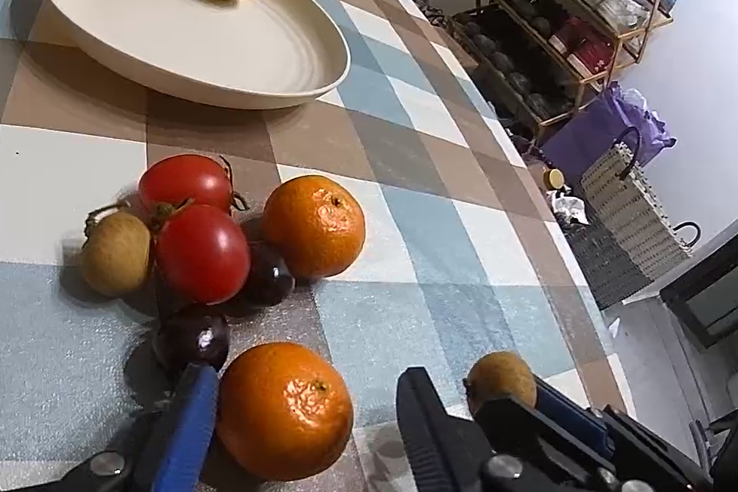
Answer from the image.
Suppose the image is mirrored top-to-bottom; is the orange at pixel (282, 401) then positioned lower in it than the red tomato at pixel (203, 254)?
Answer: no
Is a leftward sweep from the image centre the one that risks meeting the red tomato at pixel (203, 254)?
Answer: yes
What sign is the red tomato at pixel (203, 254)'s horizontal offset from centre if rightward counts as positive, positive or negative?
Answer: negative
